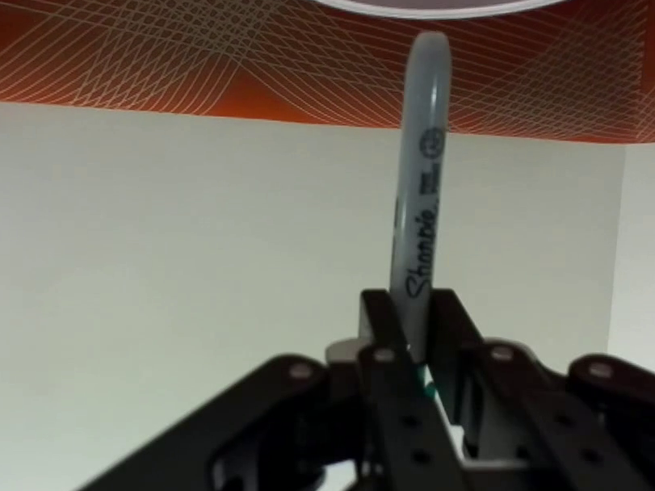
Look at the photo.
closer to viewer the tilted marker at <420, 204> vs the point at <191, 31> ... the tilted marker at <420, 204>
camera-to-point at <608, 67> distance ... 0.99 meters
the point at <518, 294> depth value ... 1.23 meters
real distance the tilted marker at <420, 204> to the point at <608, 67> ... 0.98 meters
Distance (the point at <518, 294>, the point at <171, 213>) ... 0.72 meters
